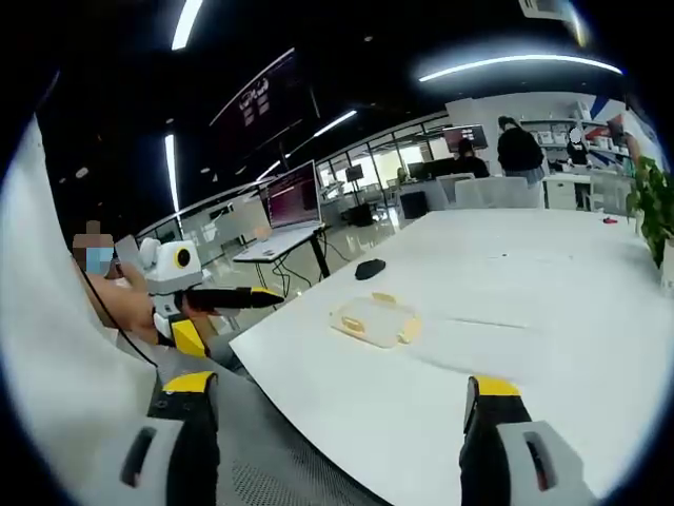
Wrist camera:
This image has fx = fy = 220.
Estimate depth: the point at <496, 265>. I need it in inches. It's roughly 17.6 in from the lens.
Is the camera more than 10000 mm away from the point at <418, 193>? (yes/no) No.
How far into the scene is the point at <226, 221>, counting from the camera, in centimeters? I'd say 479.4 cm.
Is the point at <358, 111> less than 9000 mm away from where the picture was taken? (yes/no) Yes.
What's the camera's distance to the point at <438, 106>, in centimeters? Close to 369.3 cm.
